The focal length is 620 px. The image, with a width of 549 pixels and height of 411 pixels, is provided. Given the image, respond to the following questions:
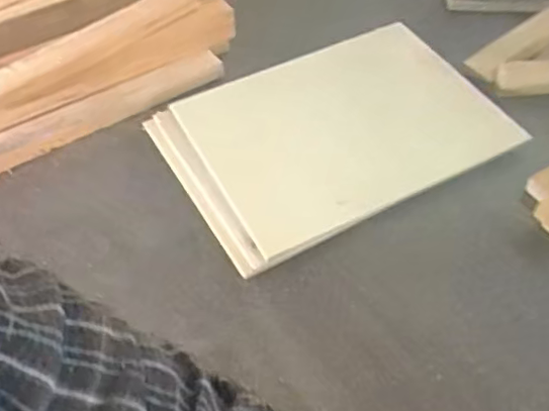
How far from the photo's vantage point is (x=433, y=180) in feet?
1.99

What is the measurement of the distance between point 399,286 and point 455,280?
52 millimetres

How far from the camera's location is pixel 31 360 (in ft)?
0.68

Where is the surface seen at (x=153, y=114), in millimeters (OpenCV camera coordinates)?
(-132, -99, 669)

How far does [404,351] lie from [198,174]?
0.875 feet

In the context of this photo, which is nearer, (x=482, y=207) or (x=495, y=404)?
(x=495, y=404)

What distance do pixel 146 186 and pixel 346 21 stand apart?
0.54 meters

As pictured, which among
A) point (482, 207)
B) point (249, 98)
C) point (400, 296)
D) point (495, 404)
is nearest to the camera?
point (495, 404)

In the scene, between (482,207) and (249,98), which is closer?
(482,207)

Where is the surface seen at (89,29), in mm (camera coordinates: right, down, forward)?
(-200, -190, 665)

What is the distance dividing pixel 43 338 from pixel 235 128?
452 millimetres

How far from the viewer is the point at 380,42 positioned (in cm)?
72.5

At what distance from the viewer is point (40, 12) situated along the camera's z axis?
0.67 m

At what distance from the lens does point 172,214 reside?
58.5cm

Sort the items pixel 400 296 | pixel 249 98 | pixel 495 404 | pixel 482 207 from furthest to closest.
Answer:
pixel 249 98
pixel 482 207
pixel 400 296
pixel 495 404

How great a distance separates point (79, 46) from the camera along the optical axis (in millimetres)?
657

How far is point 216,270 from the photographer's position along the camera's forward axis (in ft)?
1.80

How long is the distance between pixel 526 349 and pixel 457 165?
0.640ft

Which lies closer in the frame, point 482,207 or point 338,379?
point 338,379

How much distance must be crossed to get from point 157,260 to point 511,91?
43.2 centimetres

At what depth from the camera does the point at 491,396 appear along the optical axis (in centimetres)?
47.6

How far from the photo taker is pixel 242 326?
51.8 centimetres

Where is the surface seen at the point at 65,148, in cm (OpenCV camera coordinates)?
(-22.3, -6.0, 65.7)
